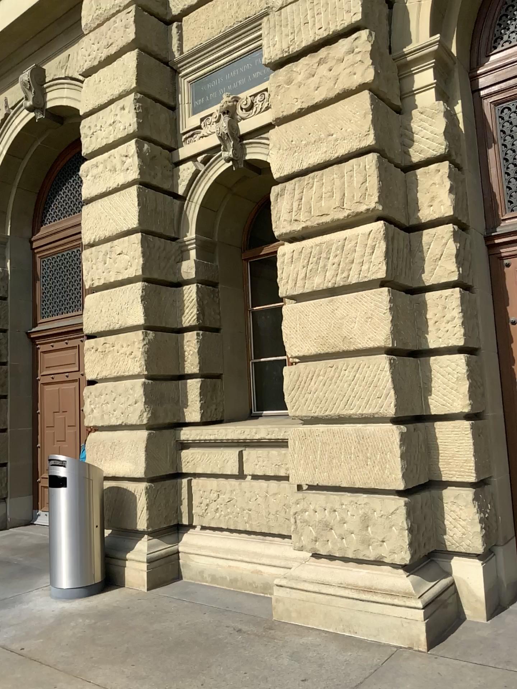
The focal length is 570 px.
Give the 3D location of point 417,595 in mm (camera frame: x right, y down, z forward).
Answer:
(1052, 1696, 3773)

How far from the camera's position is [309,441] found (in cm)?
445

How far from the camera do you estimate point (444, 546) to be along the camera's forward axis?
14.5 feet

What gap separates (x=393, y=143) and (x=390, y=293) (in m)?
1.19

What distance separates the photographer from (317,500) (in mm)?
4348

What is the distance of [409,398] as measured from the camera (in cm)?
438

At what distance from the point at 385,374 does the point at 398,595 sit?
4.97ft

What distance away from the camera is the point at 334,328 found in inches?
174

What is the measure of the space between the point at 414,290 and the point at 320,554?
2.16 meters

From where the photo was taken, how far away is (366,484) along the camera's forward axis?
13.9 ft

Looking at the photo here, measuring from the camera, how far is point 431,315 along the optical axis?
14.6 feet

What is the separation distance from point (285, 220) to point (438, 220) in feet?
3.96

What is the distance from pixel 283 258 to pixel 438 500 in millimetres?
2238

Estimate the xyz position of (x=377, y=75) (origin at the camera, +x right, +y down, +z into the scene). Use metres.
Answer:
(0.92, -2.02, 4.43)

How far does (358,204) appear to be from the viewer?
14.3 feet

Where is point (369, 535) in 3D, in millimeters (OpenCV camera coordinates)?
(809, 1440, 4160)

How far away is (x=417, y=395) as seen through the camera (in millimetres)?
4398
